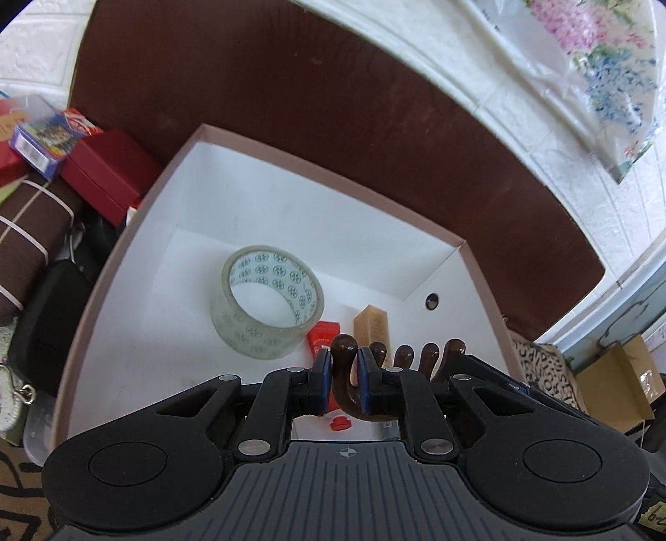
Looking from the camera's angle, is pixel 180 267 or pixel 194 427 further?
pixel 180 267

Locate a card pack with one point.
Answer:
[46, 141]

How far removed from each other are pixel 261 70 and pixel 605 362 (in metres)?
1.438

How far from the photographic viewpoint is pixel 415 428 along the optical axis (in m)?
0.067

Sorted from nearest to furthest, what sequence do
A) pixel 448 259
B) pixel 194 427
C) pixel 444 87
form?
pixel 194 427, pixel 444 87, pixel 448 259

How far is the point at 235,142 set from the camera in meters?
0.229

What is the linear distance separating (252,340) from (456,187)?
0.250 m

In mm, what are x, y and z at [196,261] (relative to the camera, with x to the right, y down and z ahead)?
(-143, -20, 276)

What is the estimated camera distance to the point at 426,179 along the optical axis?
29.3 cm

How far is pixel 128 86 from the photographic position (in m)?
0.173

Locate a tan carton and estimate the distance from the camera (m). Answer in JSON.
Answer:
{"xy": [372, 325], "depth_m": 0.308}

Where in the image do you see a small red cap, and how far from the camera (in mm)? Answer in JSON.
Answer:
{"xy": [339, 424], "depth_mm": 241}

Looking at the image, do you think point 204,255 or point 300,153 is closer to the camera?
point 300,153

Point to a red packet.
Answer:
[322, 339]

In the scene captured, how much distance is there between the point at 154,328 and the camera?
0.700 feet

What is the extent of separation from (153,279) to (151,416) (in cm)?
20.7

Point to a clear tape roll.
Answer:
(267, 302)

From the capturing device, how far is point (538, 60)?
19.5 centimetres

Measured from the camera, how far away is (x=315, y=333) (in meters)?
0.290

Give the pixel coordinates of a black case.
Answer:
(46, 325)

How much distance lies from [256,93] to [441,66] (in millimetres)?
169

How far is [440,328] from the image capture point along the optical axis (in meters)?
0.341

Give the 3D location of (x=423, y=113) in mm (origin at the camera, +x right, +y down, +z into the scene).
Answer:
(70, -151, 242)
